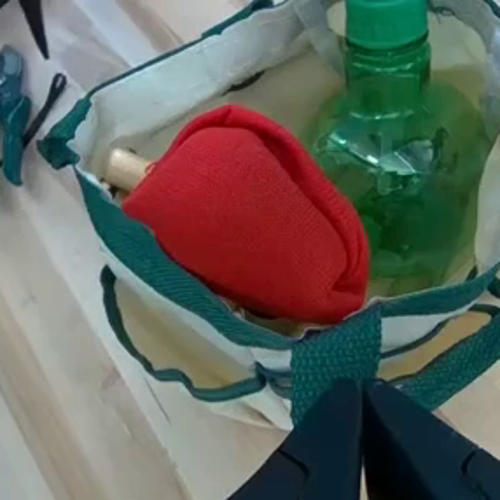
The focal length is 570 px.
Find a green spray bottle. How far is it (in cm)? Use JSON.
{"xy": [397, 130], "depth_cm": 22.5}
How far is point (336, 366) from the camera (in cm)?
12.2
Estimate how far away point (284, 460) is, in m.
0.072
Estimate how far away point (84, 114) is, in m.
0.234
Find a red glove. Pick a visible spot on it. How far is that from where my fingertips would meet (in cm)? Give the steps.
Where the fingertips would meet: pixel (371, 408), depth ≈ 10.9 cm
Red glove: pixel (249, 221), depth ≈ 16.3 cm
Ahead = object depth − fingertip depth = 16.3 − 10.9 = 5.4 cm
Right of the fingertips ≈ -3.0 cm
Down from the fingertips ≈ -4.4 cm
Straight-line distance = √(ahead² + right² + down²) = √(5.4² + (-3.0)² + (-4.4)²) = 7.6 cm
